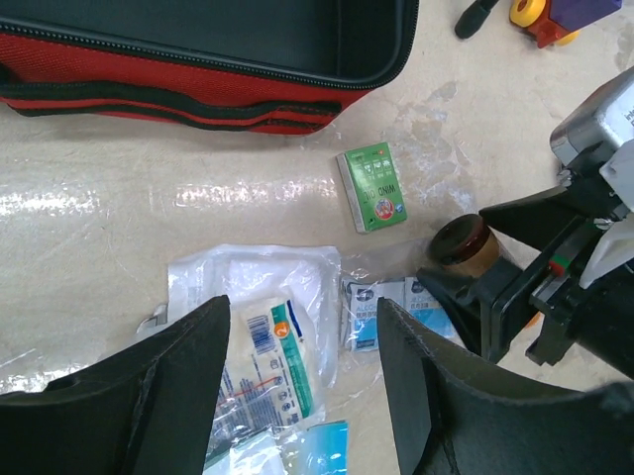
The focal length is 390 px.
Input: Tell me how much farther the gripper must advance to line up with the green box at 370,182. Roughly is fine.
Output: 13 centimeters
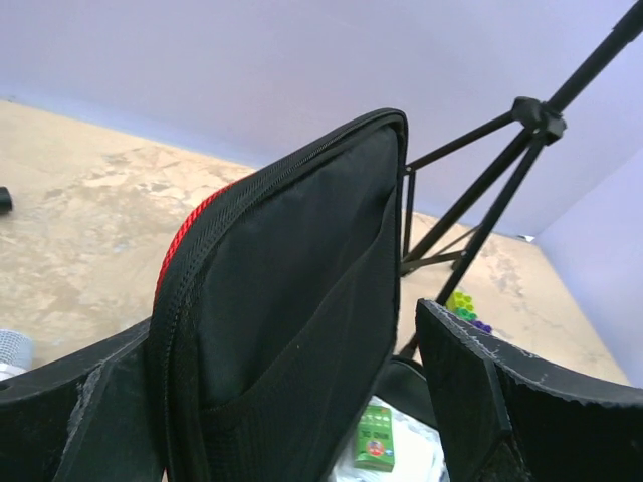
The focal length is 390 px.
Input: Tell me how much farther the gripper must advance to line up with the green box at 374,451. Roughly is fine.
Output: 1 centimeter
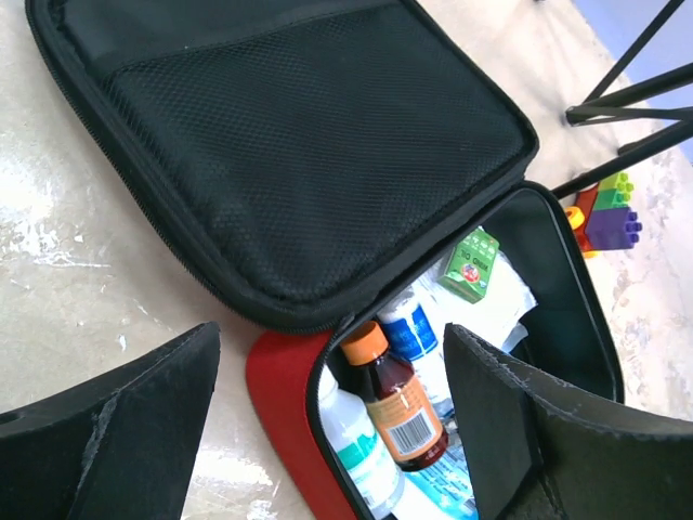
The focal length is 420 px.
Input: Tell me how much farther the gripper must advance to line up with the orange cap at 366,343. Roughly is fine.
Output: 6 centimeters
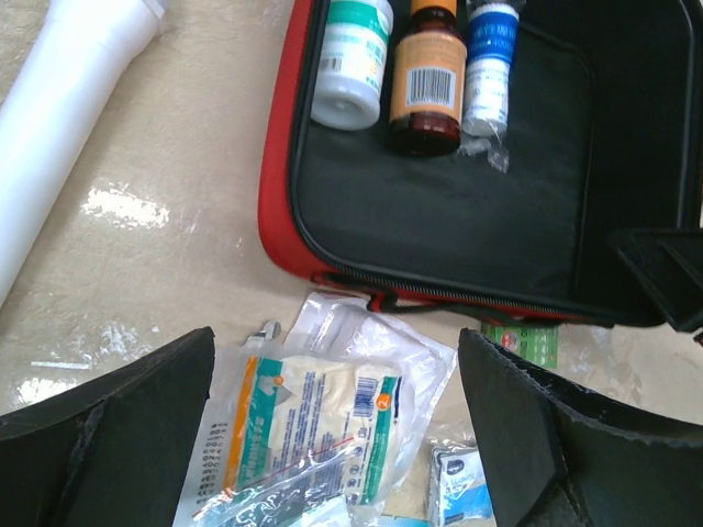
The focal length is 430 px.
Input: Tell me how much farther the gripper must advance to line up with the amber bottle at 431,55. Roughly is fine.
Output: 17 centimeters
